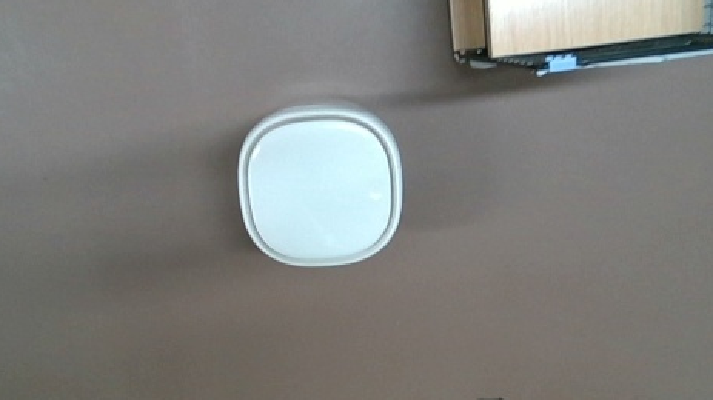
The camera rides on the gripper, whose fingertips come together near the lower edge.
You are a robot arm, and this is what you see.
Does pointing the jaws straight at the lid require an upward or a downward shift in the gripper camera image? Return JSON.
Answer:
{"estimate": "up"}
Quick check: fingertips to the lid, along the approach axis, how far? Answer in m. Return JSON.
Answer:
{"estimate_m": 0.329}
